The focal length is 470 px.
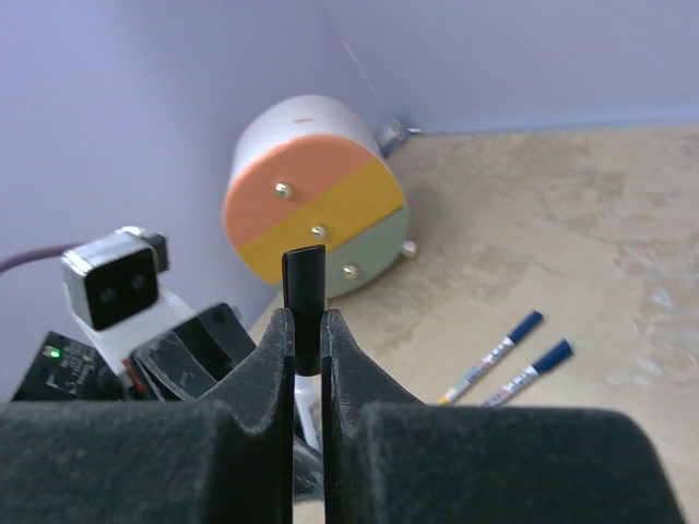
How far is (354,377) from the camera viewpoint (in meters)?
0.09

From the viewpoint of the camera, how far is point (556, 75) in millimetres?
662

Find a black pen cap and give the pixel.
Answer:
(304, 286)

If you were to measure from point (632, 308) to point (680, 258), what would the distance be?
6.9 cm

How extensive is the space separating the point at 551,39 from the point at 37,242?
73.4 centimetres

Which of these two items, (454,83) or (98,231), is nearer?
(98,231)

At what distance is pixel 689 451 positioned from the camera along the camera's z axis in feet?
1.21

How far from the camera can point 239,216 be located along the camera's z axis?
0.59 m

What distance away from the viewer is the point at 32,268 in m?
0.62

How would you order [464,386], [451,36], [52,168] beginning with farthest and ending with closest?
[451,36], [52,168], [464,386]

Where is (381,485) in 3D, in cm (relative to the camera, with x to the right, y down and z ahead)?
(0.2, 1.5, 3.2)

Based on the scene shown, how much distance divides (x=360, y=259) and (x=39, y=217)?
44.3cm

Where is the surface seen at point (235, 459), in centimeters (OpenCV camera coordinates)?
(-1.0, 1.7, 4.0)

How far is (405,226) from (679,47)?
0.36 m

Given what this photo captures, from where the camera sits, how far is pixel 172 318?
0.860ft

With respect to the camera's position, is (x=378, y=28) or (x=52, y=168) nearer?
(x=52, y=168)

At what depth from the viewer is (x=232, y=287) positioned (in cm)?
81.0

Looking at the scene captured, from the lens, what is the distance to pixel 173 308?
266 millimetres
